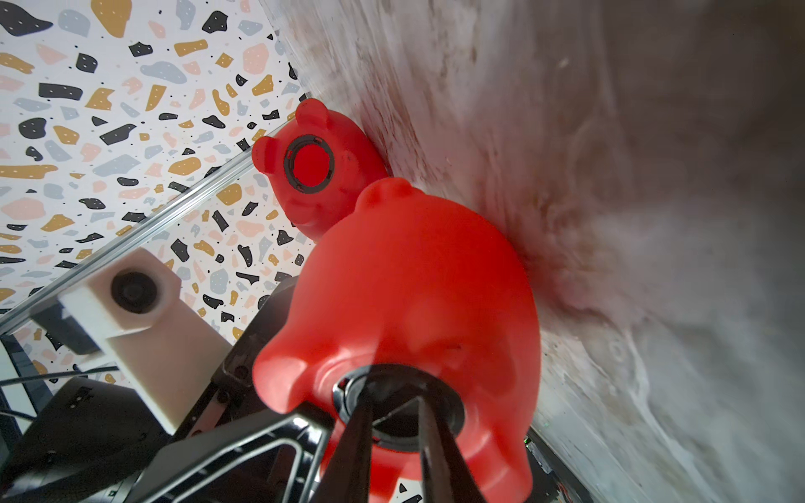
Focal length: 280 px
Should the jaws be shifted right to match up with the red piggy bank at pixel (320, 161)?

No

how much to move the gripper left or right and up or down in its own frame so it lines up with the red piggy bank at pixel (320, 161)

It's 67 mm left and 44 mm up.

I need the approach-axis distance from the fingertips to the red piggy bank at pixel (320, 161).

Around 180 mm forward.

